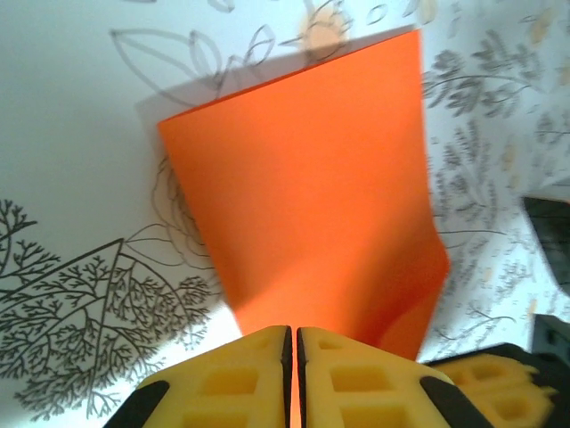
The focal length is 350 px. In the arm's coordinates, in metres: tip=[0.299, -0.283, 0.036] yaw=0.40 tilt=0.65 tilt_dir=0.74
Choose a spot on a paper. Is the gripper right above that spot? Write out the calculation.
Paper: pixel (312, 196)
Spot straight below the gripper: (255, 309)
Gap right in the picture ~ 0.022 m
Gap up in the picture ~ 0.034 m
Picture right, in the arm's axes = (cos(yaw), sin(yaw)) = (cos(0.40), sin(0.40)) = (0.921, 0.389)
Picture up, in the arm's axes = (-sin(yaw), cos(yaw)) = (-0.389, 0.921)
Move = gap right * picture right + gap up * picture up = 0.022 * (0.921, 0.389) + 0.034 * (-0.389, 0.921) = (0.007, 0.040) m
New position = tip + move = (0.299, -0.283) + (0.007, 0.040) = (0.306, -0.243) m
Distance to move = sqrt(0.007**2 + 0.040**2) = 0.041 m
Lined up (within 0.02 m)? 0.041 >= 0.02, so no
